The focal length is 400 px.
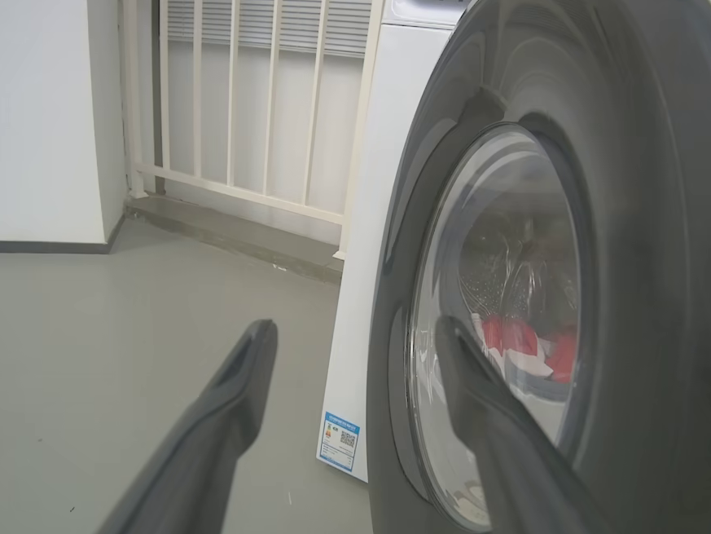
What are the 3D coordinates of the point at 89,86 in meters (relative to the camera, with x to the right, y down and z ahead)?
(-0.933, -0.635, 1.400)

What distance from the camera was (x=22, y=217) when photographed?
149.3 cm

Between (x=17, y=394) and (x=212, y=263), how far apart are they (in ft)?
2.90

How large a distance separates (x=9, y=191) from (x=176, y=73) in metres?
0.78

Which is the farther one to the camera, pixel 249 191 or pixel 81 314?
pixel 249 191

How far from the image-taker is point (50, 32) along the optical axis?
51.50 inches

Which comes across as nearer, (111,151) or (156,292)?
(156,292)

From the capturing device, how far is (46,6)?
127.9 cm

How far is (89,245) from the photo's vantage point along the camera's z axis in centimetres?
158.6

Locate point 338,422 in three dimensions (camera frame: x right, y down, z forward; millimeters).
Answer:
(-29, 273, 675)

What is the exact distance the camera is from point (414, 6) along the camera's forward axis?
0.47 metres

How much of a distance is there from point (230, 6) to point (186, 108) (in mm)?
435

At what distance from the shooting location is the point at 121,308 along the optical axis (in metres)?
1.21

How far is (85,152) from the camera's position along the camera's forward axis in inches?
58.00

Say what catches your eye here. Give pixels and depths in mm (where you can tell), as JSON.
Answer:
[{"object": "white barred railing", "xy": [272, 102], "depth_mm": 1521}, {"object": "door", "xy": [648, 266]}]

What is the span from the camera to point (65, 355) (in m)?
0.96

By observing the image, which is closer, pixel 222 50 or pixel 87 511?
pixel 87 511

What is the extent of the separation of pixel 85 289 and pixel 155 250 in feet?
1.39
